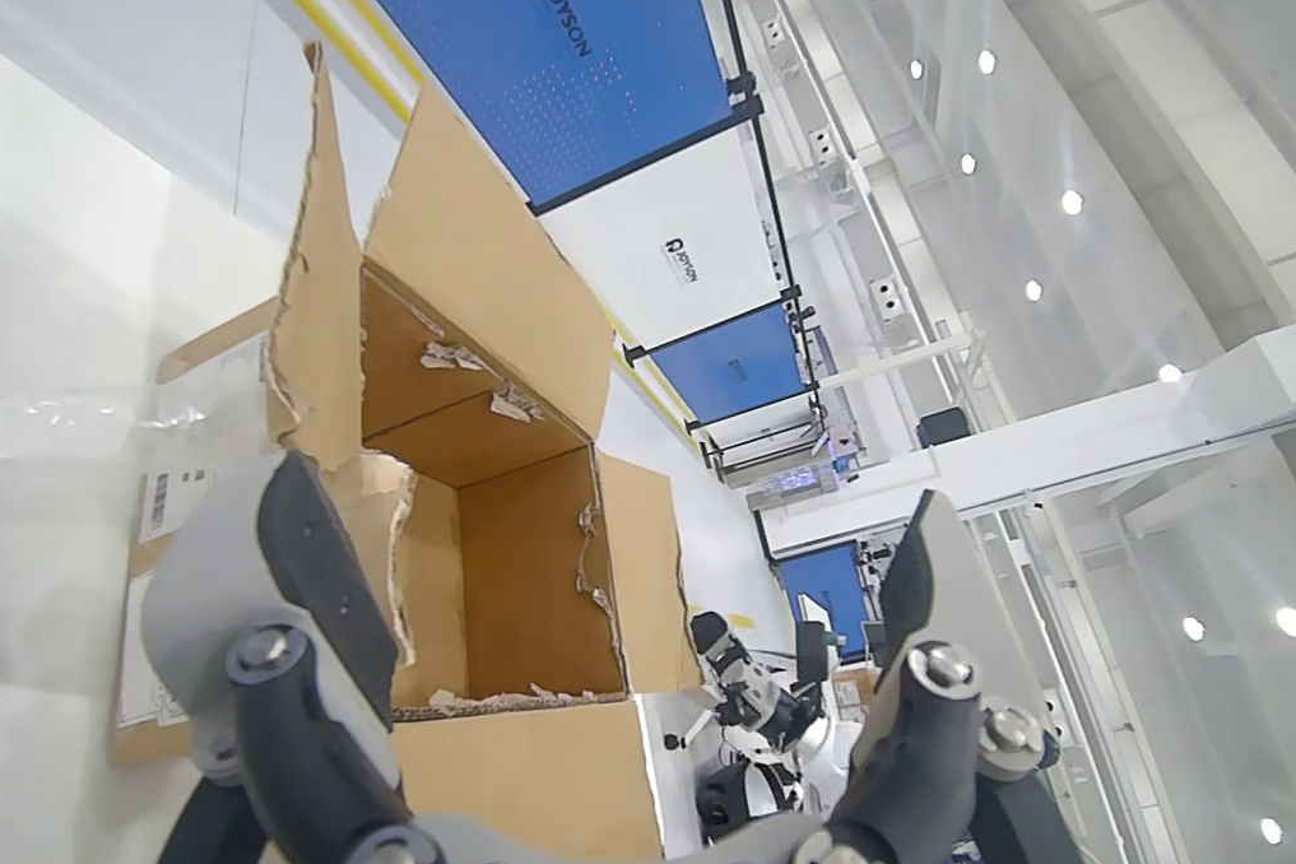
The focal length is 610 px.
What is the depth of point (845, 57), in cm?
793.0
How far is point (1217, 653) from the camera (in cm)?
613.5
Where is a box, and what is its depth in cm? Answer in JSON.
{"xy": [437, 367], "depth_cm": 43.2}
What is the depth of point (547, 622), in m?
0.54
